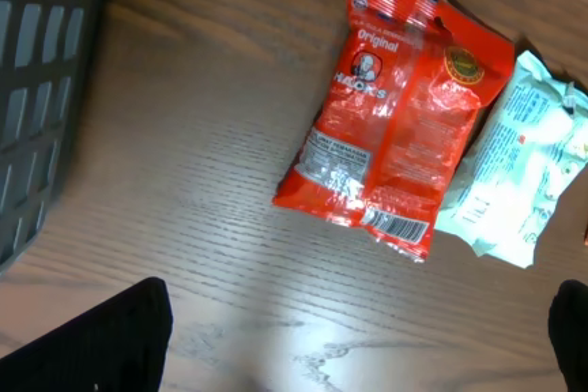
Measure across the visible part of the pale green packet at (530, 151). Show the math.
Real span ≈ 12.6 cm
Edges: (471, 244), (572, 86)
Span in pixels = sqrt((572 - 471)^2 + (244 - 86)^2) = 188 px
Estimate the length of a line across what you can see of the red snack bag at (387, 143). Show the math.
Real span ≈ 14.9 cm
Edges: (355, 225), (443, 1)
Span in pixels = sqrt((443 - 355)^2 + (225 - 1)^2) = 241 px
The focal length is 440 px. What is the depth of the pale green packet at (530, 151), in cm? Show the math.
Distance from the camera = focal length * real span / span in pixels = 440 * 12.6 / 188 = 29.5 cm
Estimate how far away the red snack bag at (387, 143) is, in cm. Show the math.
Distance from the camera = focal length * real span / span in pixels = 440 * 14.9 / 241 = 27.2 cm
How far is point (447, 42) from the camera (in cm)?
26.9
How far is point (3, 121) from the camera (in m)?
0.182
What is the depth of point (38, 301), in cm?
31.0
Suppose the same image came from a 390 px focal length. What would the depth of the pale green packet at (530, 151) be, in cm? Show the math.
Distance from the camera = focal length * real span / span in pixels = 390 * 12.6 / 188 = 26.1 cm
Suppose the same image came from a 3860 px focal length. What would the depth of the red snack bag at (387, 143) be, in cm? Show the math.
Distance from the camera = focal length * real span / span in pixels = 3860 * 14.9 / 241 = 238.6 cm
